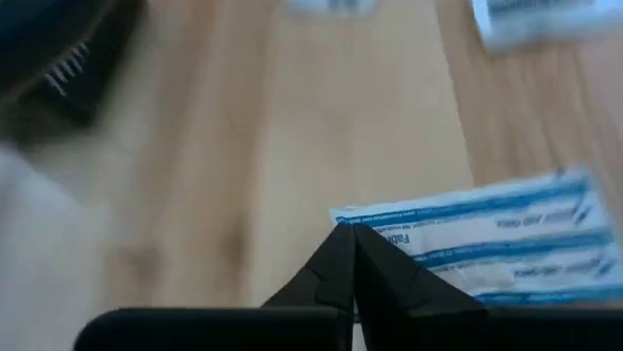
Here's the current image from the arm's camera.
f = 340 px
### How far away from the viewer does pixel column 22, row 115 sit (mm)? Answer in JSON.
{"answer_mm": 191}

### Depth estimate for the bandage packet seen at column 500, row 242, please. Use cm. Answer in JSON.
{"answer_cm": 10.9}

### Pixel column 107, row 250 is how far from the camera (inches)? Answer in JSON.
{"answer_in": 6.7}

